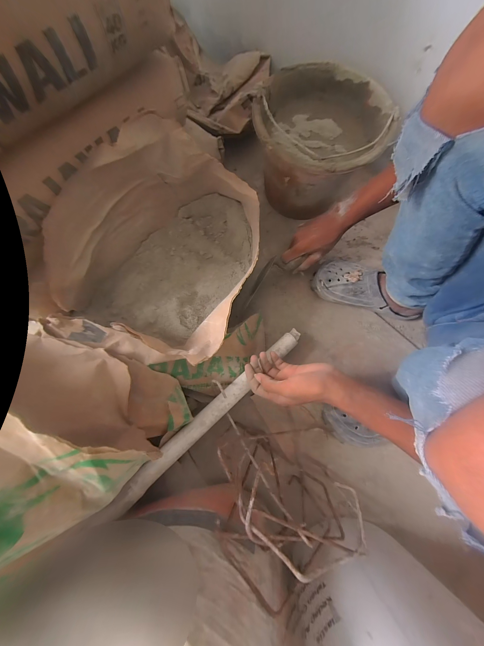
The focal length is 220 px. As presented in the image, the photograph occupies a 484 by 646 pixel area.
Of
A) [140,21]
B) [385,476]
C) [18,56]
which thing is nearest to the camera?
[18,56]

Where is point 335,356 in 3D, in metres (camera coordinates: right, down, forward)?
(0.205, 0.074, 0.492)

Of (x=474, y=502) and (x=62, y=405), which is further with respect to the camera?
(x=62, y=405)

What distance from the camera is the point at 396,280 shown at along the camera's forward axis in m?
0.39

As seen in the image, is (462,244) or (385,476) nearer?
(462,244)

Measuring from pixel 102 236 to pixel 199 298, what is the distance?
22.3 cm

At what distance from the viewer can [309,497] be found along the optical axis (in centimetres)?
41.3

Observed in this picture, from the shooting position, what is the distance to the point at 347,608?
0.26m

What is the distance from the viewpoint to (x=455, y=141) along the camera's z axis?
0.18 m

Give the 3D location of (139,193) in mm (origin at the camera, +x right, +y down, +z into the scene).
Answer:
(-205, -258, 446)

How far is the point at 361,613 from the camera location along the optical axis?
0.25 meters

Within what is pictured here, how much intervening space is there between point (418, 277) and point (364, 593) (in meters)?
0.41

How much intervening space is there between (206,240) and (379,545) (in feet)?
2.17

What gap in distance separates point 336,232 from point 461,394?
39.1 centimetres

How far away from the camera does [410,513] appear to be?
16.33 inches

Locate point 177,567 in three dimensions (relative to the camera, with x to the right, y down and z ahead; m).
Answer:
(-0.068, 0.256, 0.234)

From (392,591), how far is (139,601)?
28.2 cm

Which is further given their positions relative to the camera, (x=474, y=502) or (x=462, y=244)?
(x=462, y=244)

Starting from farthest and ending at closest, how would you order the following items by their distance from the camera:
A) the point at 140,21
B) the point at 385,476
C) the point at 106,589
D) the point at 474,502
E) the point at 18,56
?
the point at 385,476
the point at 140,21
the point at 18,56
the point at 106,589
the point at 474,502

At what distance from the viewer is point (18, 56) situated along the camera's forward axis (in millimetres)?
249

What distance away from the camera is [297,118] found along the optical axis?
51.4 cm

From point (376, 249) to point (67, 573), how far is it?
0.77m

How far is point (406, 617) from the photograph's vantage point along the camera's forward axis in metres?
0.23
